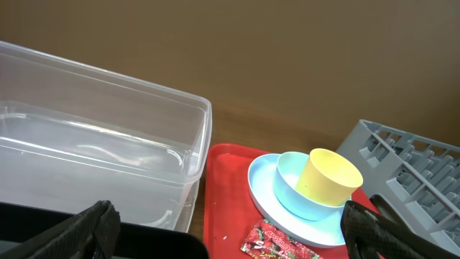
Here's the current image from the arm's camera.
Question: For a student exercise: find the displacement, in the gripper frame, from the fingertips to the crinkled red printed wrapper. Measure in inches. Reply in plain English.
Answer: Move 1.8 inches right, 7.1 inches down and 4.9 inches forward.

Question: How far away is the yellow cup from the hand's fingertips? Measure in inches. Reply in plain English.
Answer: 9.4 inches from the fingertips.

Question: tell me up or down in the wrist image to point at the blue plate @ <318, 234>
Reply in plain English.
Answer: Down.

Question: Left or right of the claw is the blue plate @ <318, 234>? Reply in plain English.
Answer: Right, judging by the image.

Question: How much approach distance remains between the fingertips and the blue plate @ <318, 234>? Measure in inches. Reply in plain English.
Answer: 6.1 inches forward.

